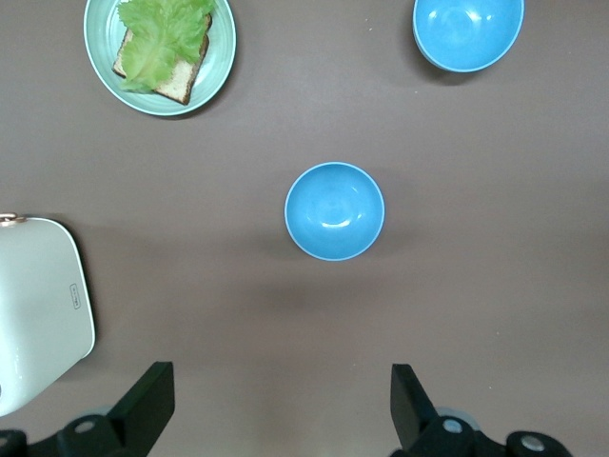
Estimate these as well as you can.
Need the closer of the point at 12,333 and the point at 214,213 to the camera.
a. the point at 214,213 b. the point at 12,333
b
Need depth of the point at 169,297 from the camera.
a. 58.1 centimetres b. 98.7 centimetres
a
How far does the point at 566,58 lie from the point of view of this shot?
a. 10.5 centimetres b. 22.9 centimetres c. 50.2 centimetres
c
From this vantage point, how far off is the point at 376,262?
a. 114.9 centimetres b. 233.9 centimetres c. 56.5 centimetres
c
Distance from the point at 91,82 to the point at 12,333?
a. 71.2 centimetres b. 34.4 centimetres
b
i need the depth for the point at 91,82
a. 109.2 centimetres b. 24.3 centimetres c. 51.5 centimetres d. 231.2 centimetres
c
